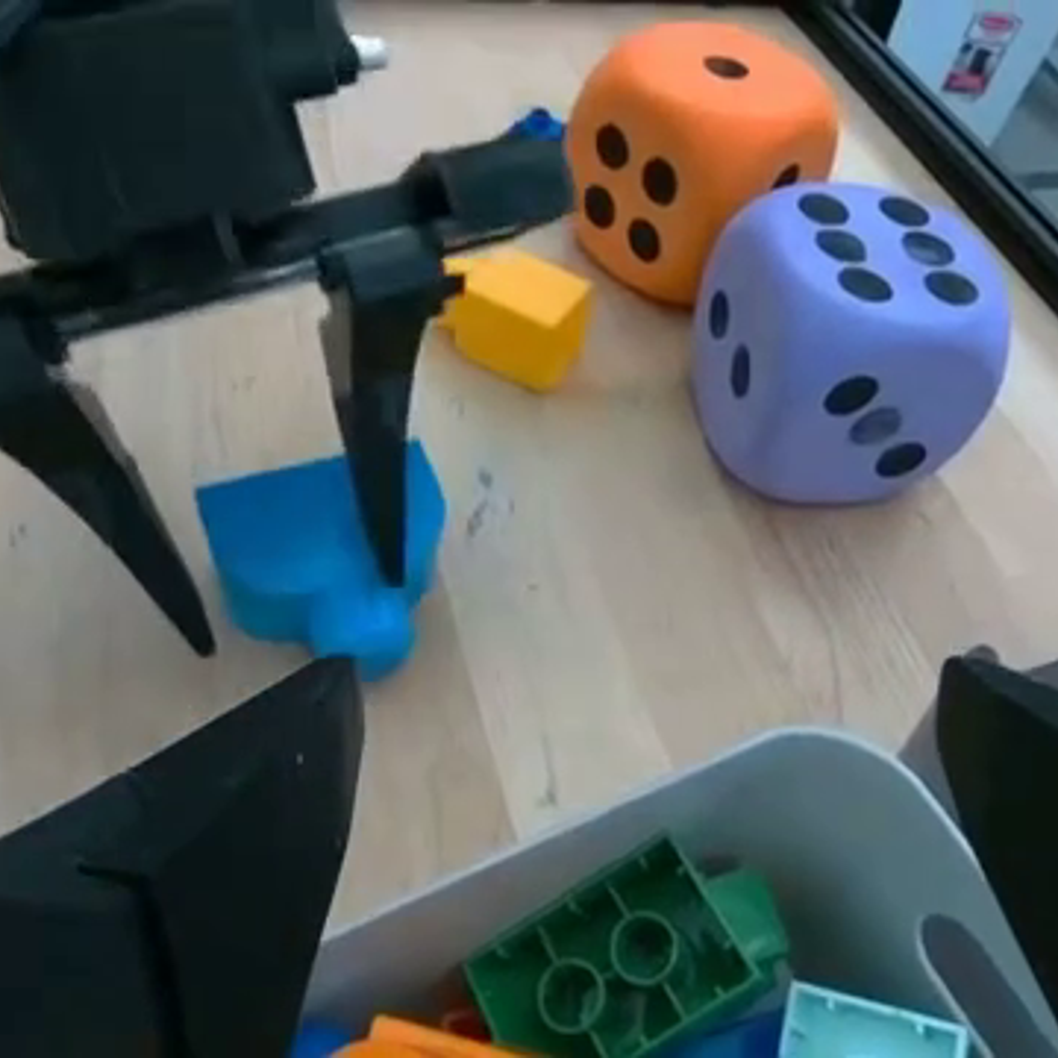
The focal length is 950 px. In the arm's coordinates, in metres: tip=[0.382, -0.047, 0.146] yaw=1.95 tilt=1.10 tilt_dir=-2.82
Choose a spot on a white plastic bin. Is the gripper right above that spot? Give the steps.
White plastic bin: pixel (800, 809)
Where the gripper would land: (565, 964)
Offset right in the picture ≈ 0.049 m
Offset up in the picture ≈ 0.030 m
Picture right, in the arm's axes = (cos(yaw), sin(yaw)) = (cos(1.95), sin(1.95)) = (-0.370, 0.929)
Picture up, in the arm's axes = (-sin(yaw), cos(yaw)) = (-0.929, -0.370)
Move = offset right · picture right + offset up · picture up = 0.049 · (-0.370, 0.929) + 0.030 · (-0.929, -0.370) = (-0.046, 0.034) m
Goal = tip + move = (0.382, -0.047) + (-0.046, 0.034) = (0.336, -0.013) m
Distance to move = √((-0.046)² + 0.034²) = 0.057 m
Lined up (within 0.02 m)? 0.057 ≥ 0.02, so no
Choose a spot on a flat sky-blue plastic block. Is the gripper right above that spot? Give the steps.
Flat sky-blue plastic block: pixel (307, 551)
Where the gripper would land: (565, 964)
Offset right in the picture ≈ -0.067 m
Offset up in the picture ≈ 0.103 m
Picture right, in the arm's axes = (cos(yaw), sin(yaw)) = (cos(1.95), sin(1.95)) = (-0.370, 0.929)
Picture up, in the arm's axes = (-sin(yaw), cos(yaw)) = (-0.929, -0.370)
Move = offset right · picture right + offset up · picture up = -0.067 · (-0.370, 0.929) + 0.103 · (-0.929, -0.370) = (-0.071, -0.100) m
Goal = tip + move = (0.382, -0.047) + (-0.071, -0.100) = (0.311, -0.147) m
Distance to move = √((-0.071)² + (-0.100)²) = 0.123 m
Lined up (within 0.02 m)? 0.123 ≥ 0.02, so no
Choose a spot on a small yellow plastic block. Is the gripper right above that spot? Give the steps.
Small yellow plastic block: pixel (515, 312)
Where the gripper would land: (565, 964)
Offset right in the picture ≈ -0.016 m
Offset up in the picture ≈ 0.210 m
Picture right, in the arm's axes = (cos(yaw), sin(yaw)) = (cos(1.95), sin(1.95)) = (-0.370, 0.929)
Picture up, in the arm's axes = (-sin(yaw), cos(yaw)) = (-0.929, -0.370)
Move = offset right · picture right + offset up · picture up = -0.016 · (-0.370, 0.929) + 0.210 · (-0.929, -0.370) = (-0.189, -0.093) m
Goal = tip + move = (0.382, -0.047) + (-0.189, -0.093) = (0.193, -0.140) m
Distance to move = √((-0.189)² + (-0.093)²) = 0.211 m
Lined up (within 0.02 m)? 0.211 ≥ 0.02, so no
